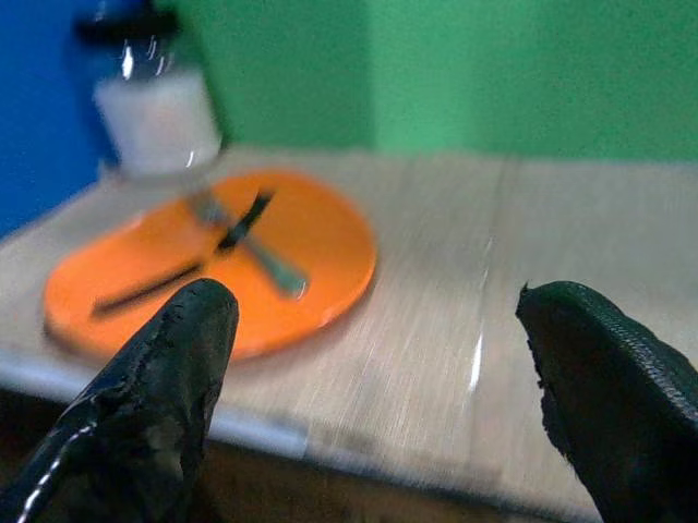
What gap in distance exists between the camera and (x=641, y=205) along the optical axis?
0.352 metres

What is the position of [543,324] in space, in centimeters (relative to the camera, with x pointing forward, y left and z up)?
(8.9, -4.0, -1.4)

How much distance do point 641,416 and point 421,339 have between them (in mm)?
187

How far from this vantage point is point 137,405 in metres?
0.061

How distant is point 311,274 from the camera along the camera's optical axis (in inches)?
11.46

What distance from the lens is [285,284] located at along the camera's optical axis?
0.930 feet

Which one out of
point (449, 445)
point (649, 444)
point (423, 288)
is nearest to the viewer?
point (649, 444)

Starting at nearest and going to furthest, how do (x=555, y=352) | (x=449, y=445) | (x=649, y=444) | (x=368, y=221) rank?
(x=649, y=444)
(x=555, y=352)
(x=449, y=445)
(x=368, y=221)

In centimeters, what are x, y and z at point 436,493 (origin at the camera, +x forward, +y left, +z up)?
(18.8, -3.7, -10.1)

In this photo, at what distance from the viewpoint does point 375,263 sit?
0.308 meters

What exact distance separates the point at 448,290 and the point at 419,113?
222mm

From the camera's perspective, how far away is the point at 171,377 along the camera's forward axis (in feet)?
0.220

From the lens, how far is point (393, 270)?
0.989ft

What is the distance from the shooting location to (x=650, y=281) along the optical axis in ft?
0.921

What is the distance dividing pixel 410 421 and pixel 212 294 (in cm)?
15.1

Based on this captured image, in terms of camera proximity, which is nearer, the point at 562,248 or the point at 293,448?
the point at 293,448

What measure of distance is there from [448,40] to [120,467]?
1.361ft

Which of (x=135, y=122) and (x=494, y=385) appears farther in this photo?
(x=135, y=122)

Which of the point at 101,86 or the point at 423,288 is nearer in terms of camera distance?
the point at 423,288

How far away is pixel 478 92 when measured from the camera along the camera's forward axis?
40.7 cm

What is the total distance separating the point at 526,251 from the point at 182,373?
0.946 feet

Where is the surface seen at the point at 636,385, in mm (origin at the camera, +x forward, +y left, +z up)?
(65, -43, -19)
